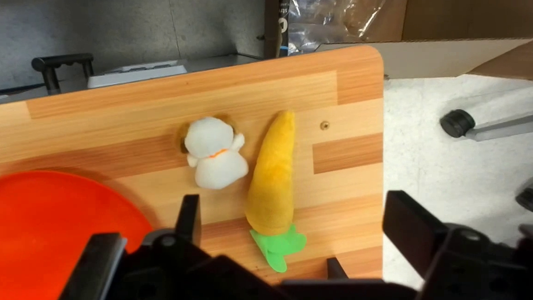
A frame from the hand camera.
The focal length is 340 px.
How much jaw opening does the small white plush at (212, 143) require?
Just about 4.5cm.
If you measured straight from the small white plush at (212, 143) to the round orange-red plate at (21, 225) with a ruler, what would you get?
I get 19.5cm.
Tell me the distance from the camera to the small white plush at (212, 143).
Estimated at 26.0cm.
